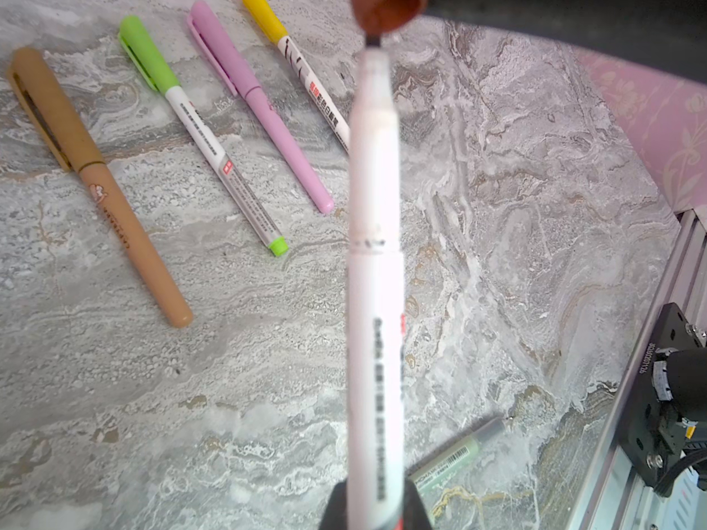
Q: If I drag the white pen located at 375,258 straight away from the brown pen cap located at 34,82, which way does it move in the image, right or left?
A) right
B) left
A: A
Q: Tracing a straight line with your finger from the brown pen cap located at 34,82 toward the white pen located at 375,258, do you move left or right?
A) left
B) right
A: B
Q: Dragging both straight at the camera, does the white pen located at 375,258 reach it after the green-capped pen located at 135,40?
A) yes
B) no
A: B
